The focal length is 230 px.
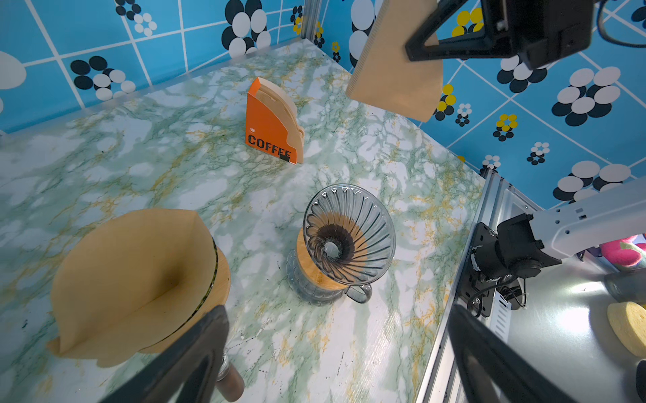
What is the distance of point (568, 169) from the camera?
0.580 metres

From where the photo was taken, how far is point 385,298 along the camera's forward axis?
1.308 feet

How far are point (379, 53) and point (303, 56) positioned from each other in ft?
1.867

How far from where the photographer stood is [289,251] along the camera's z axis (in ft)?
1.276

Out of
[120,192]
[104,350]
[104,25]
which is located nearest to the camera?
[104,350]

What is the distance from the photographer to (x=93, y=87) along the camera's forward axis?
0.422 m

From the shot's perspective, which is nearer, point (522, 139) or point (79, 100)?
point (79, 100)

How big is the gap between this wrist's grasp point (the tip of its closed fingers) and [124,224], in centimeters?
18.6

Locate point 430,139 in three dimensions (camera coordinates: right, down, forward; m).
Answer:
(0.279, -0.130, 0.677)

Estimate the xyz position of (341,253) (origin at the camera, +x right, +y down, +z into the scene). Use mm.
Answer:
(7, 85, 309)

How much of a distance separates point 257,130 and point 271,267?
0.238 m

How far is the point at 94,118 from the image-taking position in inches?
15.76

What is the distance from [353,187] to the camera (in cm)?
28.1

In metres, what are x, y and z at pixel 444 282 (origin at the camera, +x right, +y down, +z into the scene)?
(0.214, 0.180, 0.450)

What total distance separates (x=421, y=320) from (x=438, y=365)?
0.062m

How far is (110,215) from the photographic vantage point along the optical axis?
337 mm

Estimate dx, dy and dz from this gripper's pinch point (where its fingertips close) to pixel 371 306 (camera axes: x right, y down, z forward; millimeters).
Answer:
(60, 141, 290)

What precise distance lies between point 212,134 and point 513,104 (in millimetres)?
717

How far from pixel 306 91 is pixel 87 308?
0.567 meters

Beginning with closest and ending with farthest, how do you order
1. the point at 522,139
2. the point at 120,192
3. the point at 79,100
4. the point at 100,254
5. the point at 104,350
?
the point at 104,350 < the point at 100,254 < the point at 120,192 < the point at 79,100 < the point at 522,139

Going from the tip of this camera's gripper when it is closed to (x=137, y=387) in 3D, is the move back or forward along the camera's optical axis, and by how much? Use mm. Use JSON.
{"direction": "back", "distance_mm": 38}

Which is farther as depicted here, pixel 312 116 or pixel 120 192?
pixel 312 116

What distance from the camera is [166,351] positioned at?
0.066 m

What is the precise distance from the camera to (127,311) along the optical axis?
17.9cm

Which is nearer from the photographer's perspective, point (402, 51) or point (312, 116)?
point (402, 51)

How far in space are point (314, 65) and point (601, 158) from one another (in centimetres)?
76.5

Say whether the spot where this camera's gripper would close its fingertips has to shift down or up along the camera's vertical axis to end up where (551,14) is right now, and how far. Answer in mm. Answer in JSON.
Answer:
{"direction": "up", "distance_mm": 142}
